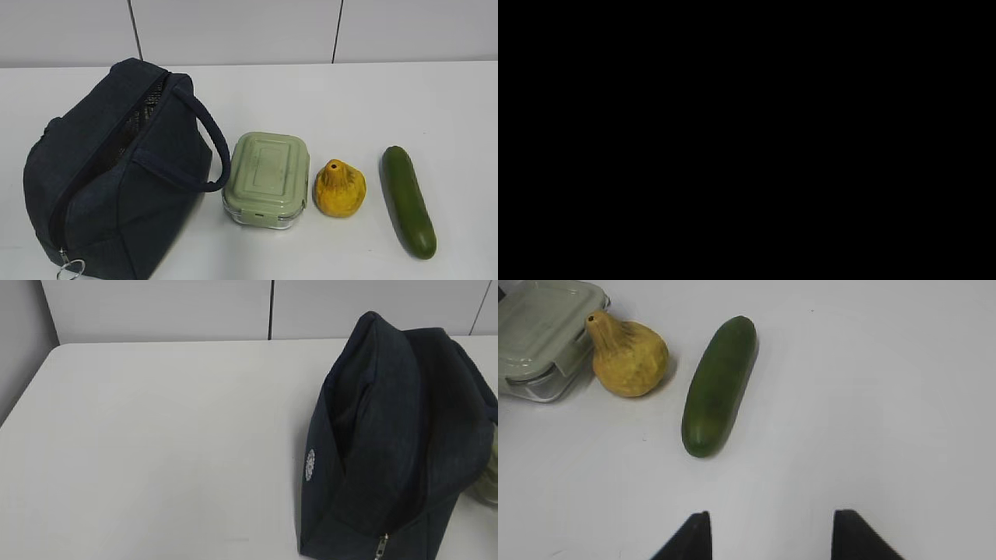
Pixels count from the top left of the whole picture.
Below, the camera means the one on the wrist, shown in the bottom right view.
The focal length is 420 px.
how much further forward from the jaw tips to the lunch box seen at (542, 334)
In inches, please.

12.2 inches

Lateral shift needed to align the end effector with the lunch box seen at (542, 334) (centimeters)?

left by 20.6 centimeters

